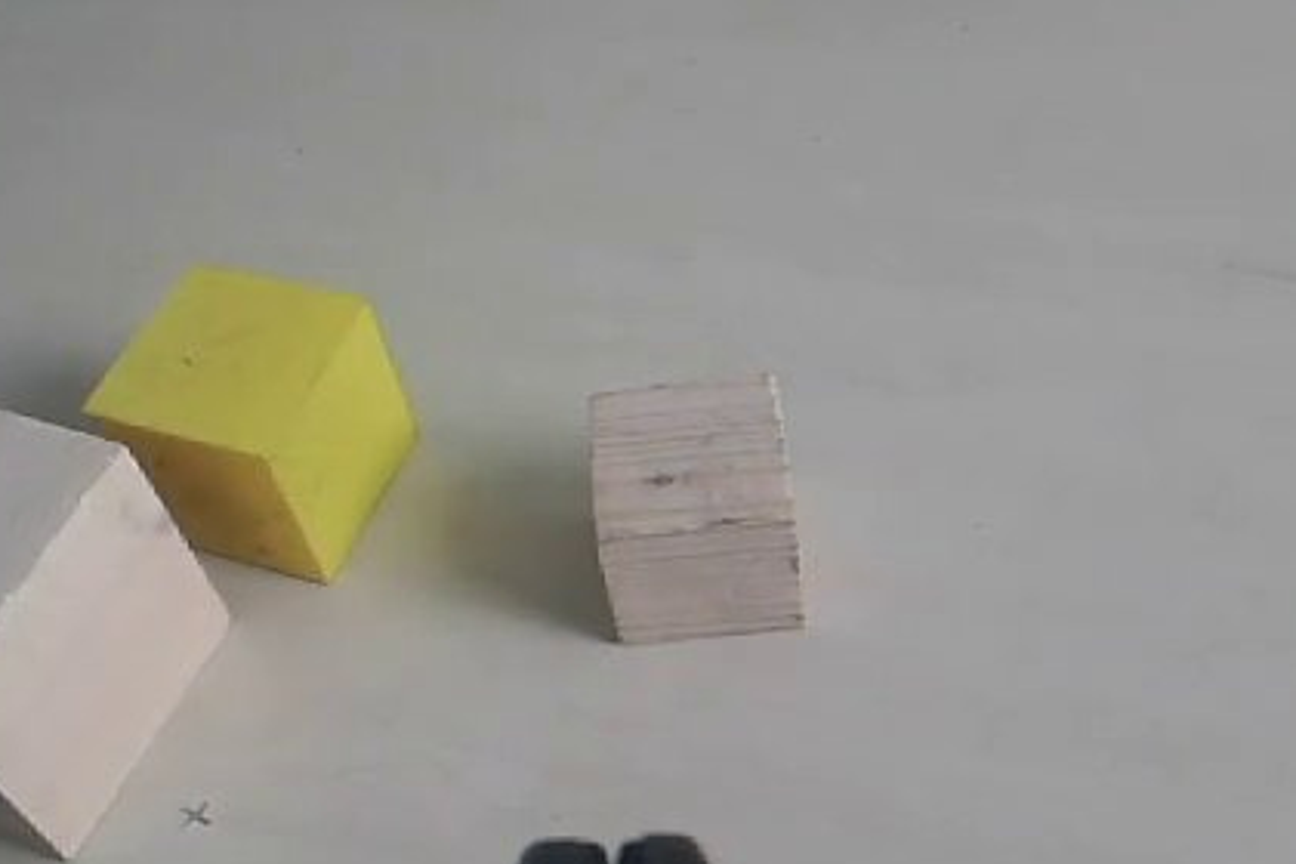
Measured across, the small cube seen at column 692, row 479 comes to 5 cm.
